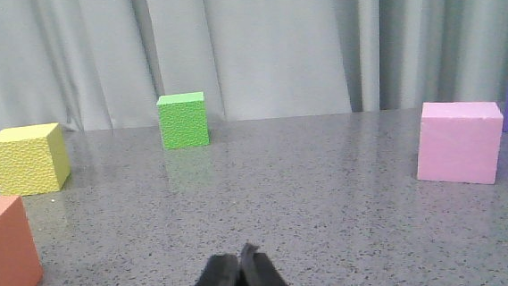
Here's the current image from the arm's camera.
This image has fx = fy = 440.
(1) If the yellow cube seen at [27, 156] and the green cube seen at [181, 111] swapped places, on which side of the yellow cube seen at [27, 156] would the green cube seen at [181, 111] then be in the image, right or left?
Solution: Left
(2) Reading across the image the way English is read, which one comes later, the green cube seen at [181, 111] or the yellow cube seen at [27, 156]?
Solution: The green cube
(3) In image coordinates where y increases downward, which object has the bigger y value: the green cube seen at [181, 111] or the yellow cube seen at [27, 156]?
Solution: The yellow cube
